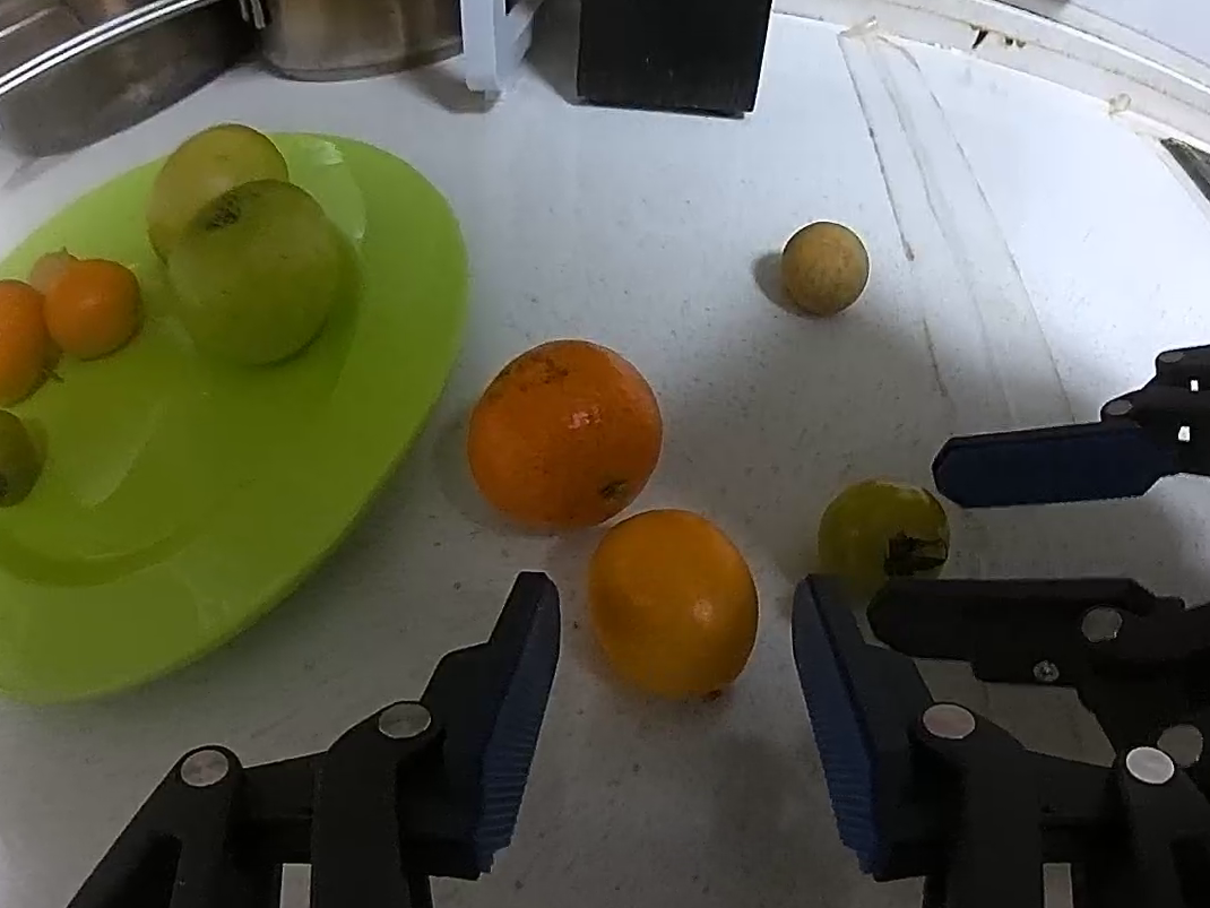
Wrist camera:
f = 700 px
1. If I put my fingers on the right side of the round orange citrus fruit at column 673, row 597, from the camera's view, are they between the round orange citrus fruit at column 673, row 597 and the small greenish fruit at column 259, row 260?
no
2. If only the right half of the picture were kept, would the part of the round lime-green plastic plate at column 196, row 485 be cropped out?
yes
